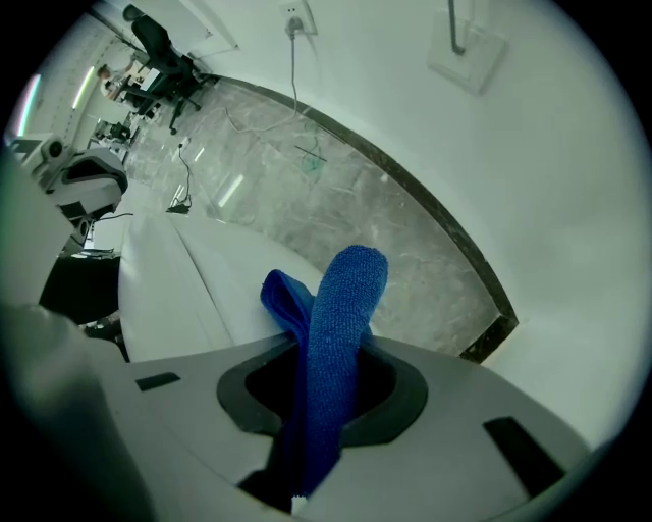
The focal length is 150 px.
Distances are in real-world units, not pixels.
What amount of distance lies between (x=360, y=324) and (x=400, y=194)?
490 millimetres

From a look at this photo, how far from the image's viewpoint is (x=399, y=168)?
0.379 m

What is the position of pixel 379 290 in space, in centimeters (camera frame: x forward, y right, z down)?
(9.6, 3.4, 2.1)

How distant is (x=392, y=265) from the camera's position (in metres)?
0.458

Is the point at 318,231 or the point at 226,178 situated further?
the point at 226,178

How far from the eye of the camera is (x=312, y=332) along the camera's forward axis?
8.1 centimetres

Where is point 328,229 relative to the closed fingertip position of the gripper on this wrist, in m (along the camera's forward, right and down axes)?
(0.404, 0.012, -0.148)

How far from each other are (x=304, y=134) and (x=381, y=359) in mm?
740

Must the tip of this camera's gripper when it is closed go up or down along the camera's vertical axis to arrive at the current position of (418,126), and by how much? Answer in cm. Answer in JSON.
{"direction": "up", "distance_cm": 31.9}

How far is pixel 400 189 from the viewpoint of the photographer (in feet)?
1.459

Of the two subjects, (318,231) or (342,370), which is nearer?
(342,370)

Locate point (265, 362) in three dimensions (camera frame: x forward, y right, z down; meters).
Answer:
(0.061, -0.029, 0.049)

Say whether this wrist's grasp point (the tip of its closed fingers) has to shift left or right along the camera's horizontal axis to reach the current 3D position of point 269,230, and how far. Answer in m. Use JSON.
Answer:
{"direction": "left", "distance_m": 0.215}

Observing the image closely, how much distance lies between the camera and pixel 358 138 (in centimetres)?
40.8

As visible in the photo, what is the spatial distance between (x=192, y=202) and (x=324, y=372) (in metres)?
1.101

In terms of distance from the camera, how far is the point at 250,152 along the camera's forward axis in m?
0.600

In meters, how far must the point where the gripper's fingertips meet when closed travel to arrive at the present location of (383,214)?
0.446

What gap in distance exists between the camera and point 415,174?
1.148ft

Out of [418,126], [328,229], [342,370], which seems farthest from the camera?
[328,229]

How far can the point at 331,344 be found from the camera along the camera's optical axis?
0.075m

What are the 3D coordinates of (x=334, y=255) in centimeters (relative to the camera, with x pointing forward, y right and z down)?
(50.6, 2.5, -1.0)

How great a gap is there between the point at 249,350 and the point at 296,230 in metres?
0.497

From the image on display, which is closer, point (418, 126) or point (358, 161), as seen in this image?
point (418, 126)

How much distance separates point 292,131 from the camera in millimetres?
543

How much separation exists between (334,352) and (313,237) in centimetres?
47.0

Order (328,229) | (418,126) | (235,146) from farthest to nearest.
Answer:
1. (235,146)
2. (328,229)
3. (418,126)

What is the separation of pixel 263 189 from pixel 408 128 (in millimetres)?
545
